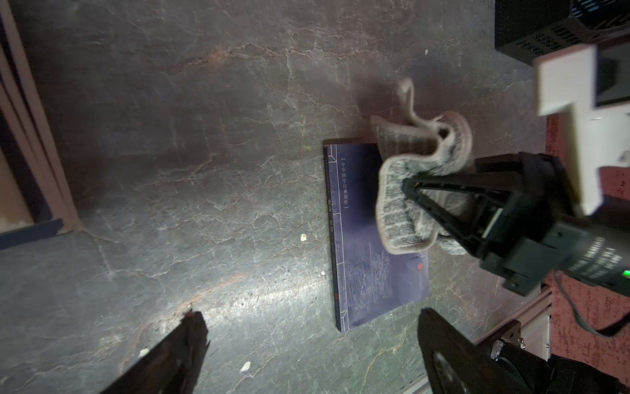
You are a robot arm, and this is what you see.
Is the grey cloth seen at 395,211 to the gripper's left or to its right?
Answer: Looks like right.
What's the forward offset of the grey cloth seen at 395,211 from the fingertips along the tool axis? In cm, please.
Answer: About 11.7 cm.
